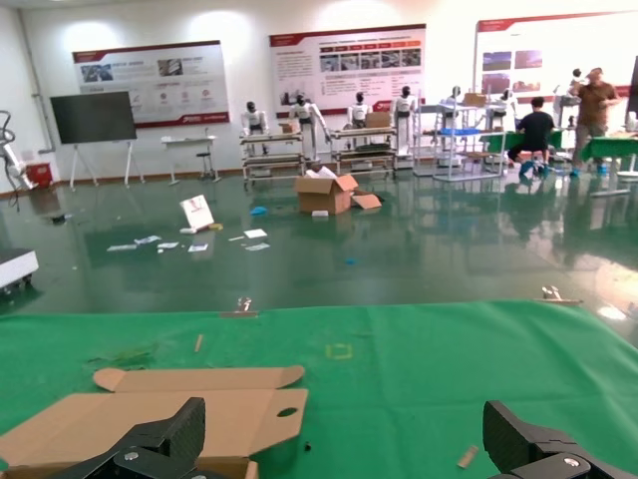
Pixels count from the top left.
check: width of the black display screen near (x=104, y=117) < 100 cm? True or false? true
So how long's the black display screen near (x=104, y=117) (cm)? It's about 122.3 cm long.
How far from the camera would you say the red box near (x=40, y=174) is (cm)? The red box near (x=40, y=174) sits about 641.0 cm away.
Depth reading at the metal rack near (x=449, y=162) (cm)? I'd estimate 649.8 cm.
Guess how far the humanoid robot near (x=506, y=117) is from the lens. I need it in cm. Somewhere near 636.9 cm.
